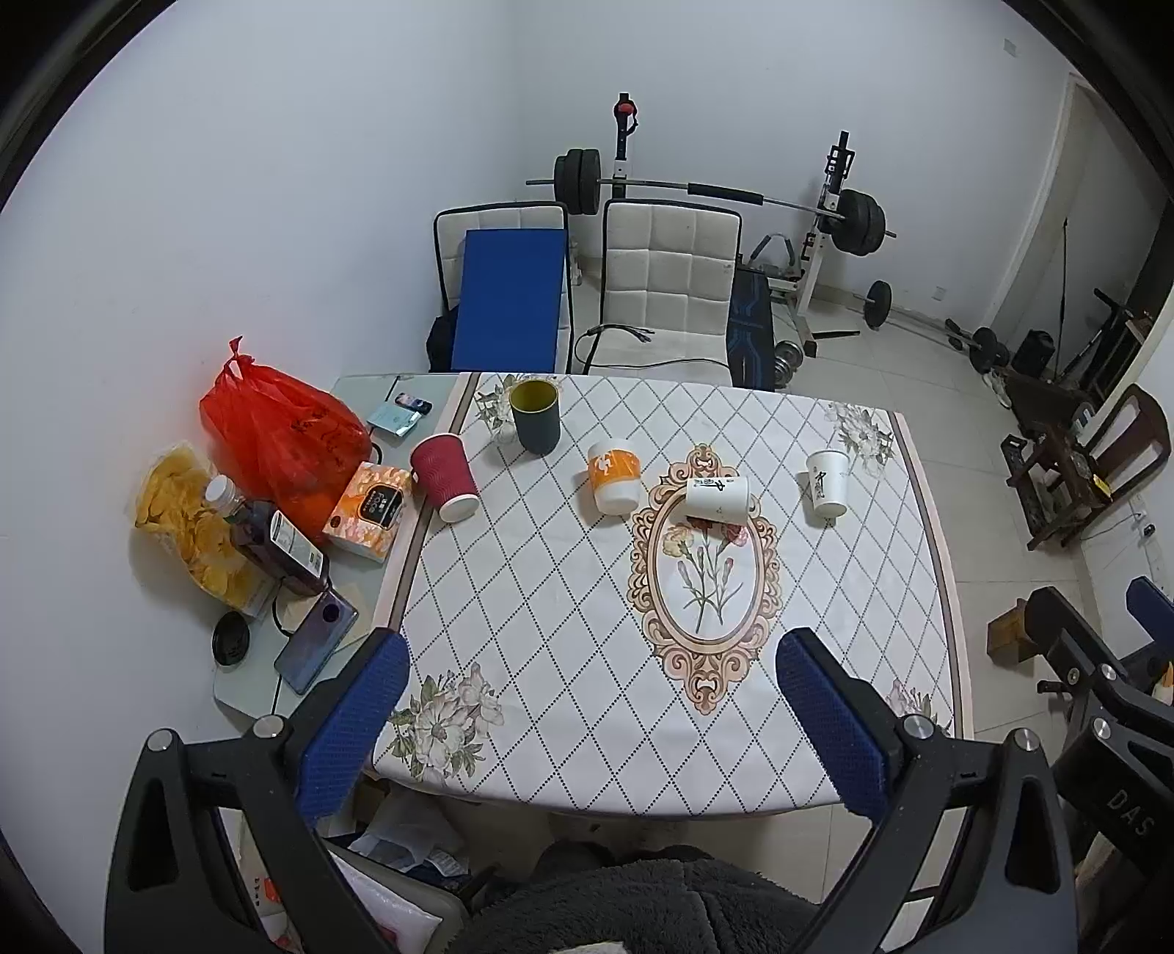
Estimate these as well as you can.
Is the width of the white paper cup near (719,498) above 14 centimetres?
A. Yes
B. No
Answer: B
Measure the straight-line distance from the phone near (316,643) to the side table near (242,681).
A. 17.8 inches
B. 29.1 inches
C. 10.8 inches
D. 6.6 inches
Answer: D
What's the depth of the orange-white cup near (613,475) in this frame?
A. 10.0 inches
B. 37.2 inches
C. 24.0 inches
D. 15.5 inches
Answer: C
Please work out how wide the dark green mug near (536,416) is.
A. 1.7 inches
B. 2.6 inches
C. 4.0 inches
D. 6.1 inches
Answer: B
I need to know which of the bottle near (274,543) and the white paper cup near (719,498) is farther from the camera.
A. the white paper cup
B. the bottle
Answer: A
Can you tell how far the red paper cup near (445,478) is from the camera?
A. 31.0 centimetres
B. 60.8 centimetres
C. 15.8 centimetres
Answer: B
